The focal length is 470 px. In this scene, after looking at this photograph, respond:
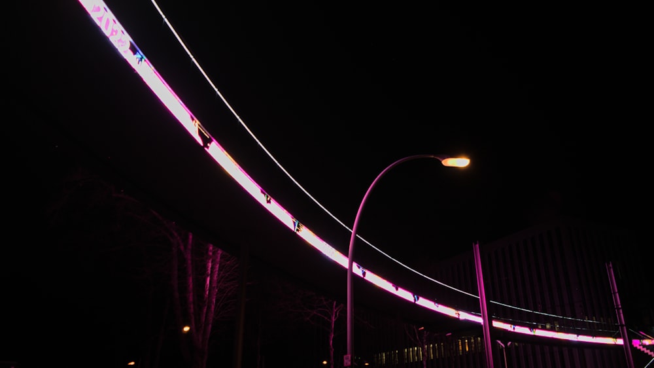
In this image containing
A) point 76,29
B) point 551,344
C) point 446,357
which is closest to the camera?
point 76,29

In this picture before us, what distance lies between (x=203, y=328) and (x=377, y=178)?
11866 mm

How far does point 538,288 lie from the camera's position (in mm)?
75438

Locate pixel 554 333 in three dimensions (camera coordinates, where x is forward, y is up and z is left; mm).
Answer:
(33375, -10585, -16132)

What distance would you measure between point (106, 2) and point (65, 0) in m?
1.28

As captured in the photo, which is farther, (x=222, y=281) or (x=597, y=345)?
(x=597, y=345)

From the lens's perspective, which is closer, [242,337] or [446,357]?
[242,337]

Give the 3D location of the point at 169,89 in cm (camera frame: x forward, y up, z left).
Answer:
(909, 183, 304)

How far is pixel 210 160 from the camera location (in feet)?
35.2

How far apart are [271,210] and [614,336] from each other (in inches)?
1698

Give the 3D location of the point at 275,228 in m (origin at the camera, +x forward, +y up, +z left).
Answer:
(13.99, -1.32, 1.55)

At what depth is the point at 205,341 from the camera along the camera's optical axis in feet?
70.7

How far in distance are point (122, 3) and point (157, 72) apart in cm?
224

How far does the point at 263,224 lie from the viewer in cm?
1371

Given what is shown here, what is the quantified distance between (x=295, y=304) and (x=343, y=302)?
16057 mm

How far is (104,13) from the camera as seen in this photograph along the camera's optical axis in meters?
7.68

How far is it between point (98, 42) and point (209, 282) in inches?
664

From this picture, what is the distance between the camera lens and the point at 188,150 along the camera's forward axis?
1041 centimetres

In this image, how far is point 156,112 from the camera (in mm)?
9203

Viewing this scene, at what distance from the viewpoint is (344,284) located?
19656mm

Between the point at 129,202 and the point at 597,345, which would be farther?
the point at 597,345

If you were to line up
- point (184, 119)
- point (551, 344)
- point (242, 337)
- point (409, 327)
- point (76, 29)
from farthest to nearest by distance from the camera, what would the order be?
point (409, 327), point (551, 344), point (242, 337), point (184, 119), point (76, 29)

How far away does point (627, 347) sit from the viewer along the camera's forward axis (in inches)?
1080
